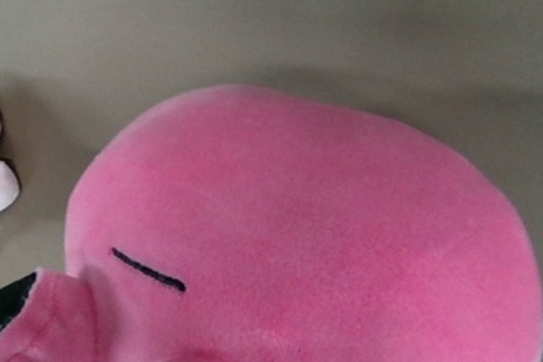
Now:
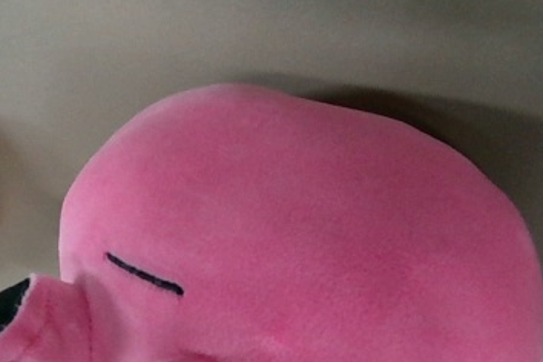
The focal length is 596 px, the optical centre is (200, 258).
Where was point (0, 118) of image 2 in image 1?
[32, 79]
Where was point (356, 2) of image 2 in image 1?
out of view
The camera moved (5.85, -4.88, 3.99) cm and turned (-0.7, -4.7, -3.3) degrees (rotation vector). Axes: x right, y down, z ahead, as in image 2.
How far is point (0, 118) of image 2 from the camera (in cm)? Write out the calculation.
Match in image 1: (32, 79)
Lens distortion: small
With the camera's turn undone = (32, 79) rotated by (0.7, 4.7, 3.3) degrees = (94, 67)
Disparity in x = 94 - 0 = 94 px
Pixels from centre = 94 - 200 = -106 px
Depth = (focal length * move right - pixels from centre * move ahead) / disparity = (596 * 5.85 - (-106) * 3.99) / 94 = (3486.6 - (-422.94)) / 94 = 3909.54 / 94 = 41.6 cm
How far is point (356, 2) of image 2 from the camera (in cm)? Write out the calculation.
Match in image 1: out of view, so can't triangulate
Estimated depth ~ 24.4 cm
